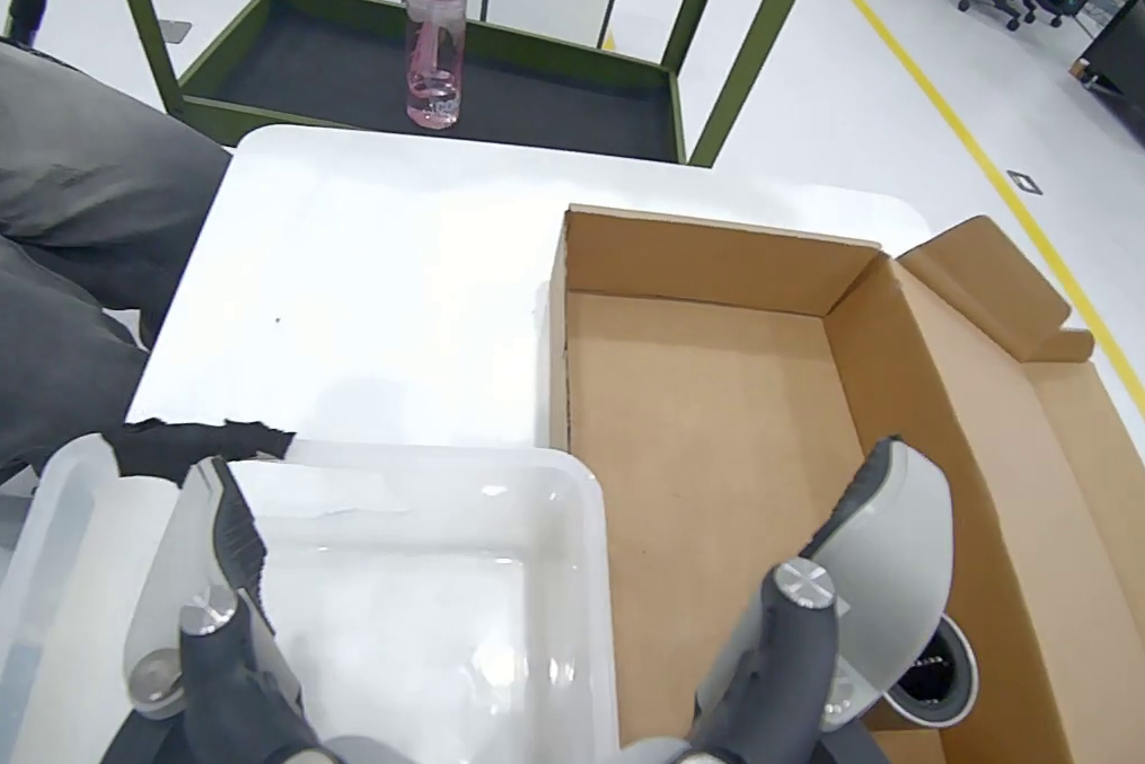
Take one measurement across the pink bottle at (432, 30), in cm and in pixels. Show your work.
True size ≈ 7.3 cm
Opposite edges: (407, 30), (465, 30)
Size in pixels = 465 − 407 = 58 px
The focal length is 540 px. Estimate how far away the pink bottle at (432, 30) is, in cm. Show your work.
Distance from the camera = focal length × true size / size in pixels = 540 × 7.3 / 58 = 68.0 cm
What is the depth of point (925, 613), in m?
0.084
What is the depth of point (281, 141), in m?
0.423
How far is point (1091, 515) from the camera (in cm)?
35.9
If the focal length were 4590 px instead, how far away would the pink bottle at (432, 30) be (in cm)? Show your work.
Distance from the camera = focal length × true size / size in pixels = 4590 × 7.3 / 58 = 577.7 cm
